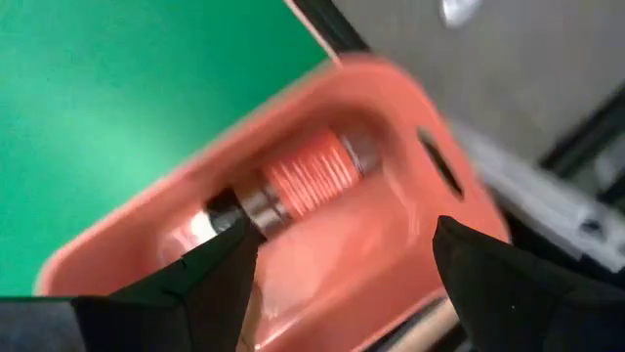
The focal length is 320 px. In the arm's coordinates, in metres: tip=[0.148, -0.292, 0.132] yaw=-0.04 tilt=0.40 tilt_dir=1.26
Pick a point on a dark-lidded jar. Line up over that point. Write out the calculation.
Dark-lidded jar: pixel (304, 181)
Spot straight below the gripper: (315, 215)
Error right in the image ≈ -0.008 m
Error up in the image ≈ 0.021 m
Image right, in the arm's axes = (cos(yaw), sin(yaw)) = (cos(-0.04), sin(-0.04)) = (0.999, -0.040)
Image up, in the arm's axes = (-sin(yaw), cos(yaw)) = (0.040, 0.999)
Move = error right × image right + error up × image up = -0.008 × (0.999, -0.040) + 0.021 × (0.040, 0.999) = (-0.007, 0.021) m
New position = tip + move = (0.148, -0.292) + (-0.007, 0.021) = (0.141, -0.271) m
Distance to move = √((-0.007)² + 0.021²) = 0.022 m
Lined up to begin with (within 0.02 m)? 0.022 ≥ 0.02, so no
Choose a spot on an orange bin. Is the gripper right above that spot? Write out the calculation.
Orange bin: pixel (392, 88)
Spot straight below the gripper: (315, 215)
Error right in the image ≈ 0.035 m
Error up in the image ≈ 0.068 m
Image right, in the arm's axes = (cos(yaw), sin(yaw)) = (cos(-0.04), sin(-0.04)) = (0.999, -0.040)
Image up, in the arm's axes = (-sin(yaw), cos(yaw)) = (0.040, 0.999)
Move = error right × image right + error up × image up = 0.035 × (0.999, -0.040) + 0.068 × (0.040, 0.999) = (0.038, 0.067) m
New position = tip + move = (0.148, -0.292) + (0.038, 0.067) = (0.186, -0.225) m
Distance to move = √(0.038² + 0.067²) = 0.077 m
Lined up (within 0.02 m)? 0.077 ≥ 0.02, so no
